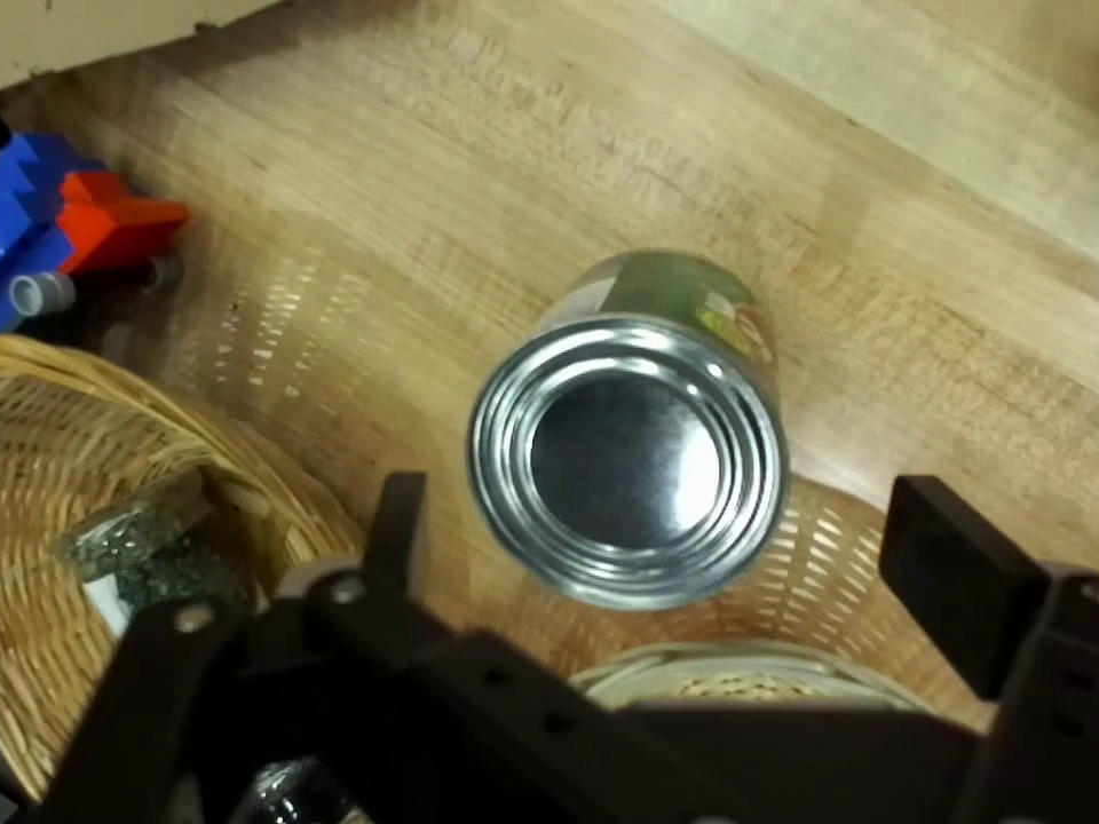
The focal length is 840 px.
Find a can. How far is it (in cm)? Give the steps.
Pixel: (627, 448)
Endpoints: (534, 335), (767, 541)
Apparent size = sqrt((767 - 534)**2 + (541 - 335)**2) = 311 px
Actual size ~ 6.1 cm
Distance from the camera = focal length * actual size / apparent size = 840 * 6.1 / 311 = 16.5 cm
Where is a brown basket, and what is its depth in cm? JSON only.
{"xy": [42, 430], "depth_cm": 27.3}
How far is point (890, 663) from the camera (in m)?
0.254
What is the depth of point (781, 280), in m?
0.223
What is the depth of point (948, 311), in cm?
21.4
